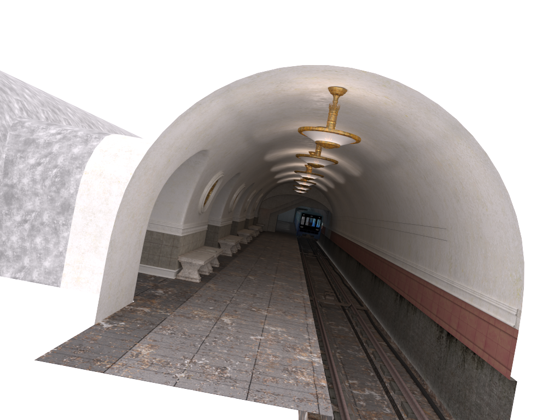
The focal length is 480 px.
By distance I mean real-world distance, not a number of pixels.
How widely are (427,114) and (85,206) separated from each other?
574 cm

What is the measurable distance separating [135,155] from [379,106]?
431 centimetres

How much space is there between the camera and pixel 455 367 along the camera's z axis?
28.1ft

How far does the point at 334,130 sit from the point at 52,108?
750cm

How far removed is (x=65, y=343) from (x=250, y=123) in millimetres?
5482

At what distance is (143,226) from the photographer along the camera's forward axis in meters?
7.91

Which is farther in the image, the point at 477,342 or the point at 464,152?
the point at 477,342

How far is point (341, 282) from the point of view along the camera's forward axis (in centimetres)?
2321

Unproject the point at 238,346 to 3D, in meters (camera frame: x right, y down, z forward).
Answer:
(-0.58, 1.90, 6.75)

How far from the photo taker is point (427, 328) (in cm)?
1048

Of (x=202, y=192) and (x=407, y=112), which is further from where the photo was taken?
(x=202, y=192)

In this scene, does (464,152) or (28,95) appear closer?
(464,152)

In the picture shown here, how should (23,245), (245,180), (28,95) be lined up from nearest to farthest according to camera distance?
(23,245), (28,95), (245,180)

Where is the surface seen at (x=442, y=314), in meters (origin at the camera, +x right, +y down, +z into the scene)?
(3.16, 2.04, 9.44)

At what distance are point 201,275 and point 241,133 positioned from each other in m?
3.87

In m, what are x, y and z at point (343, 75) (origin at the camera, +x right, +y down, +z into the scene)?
(0.90, -1.91, 6.86)

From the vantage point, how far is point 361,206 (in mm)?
20202

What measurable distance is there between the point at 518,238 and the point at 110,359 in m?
5.38

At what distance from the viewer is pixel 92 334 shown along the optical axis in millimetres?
6146

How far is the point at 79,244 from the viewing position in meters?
8.23

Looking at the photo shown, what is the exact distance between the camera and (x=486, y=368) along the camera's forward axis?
7.37 m

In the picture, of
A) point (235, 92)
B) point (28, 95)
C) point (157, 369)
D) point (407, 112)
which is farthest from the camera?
point (28, 95)

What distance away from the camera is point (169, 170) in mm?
8078
